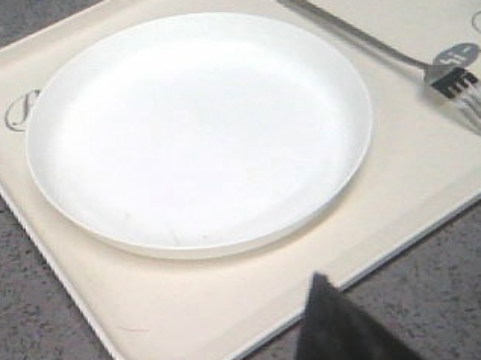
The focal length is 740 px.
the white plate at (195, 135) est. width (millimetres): 180
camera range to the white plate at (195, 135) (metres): 0.408
